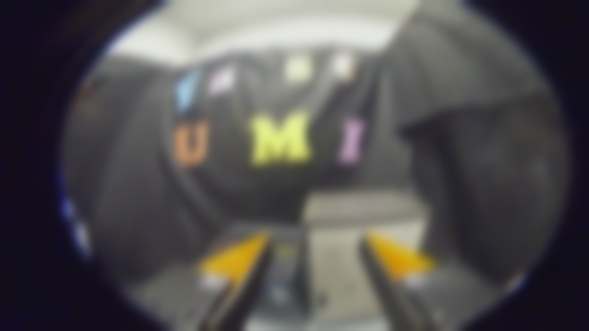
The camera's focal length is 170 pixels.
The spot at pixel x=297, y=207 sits 907mm from the camera.
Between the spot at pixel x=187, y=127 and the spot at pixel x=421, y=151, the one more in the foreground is the spot at pixel x=421, y=151.
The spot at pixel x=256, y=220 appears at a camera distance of 927mm.
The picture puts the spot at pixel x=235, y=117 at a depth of 888mm.
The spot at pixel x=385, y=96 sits 842mm from the camera.
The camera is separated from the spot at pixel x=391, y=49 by 727mm.
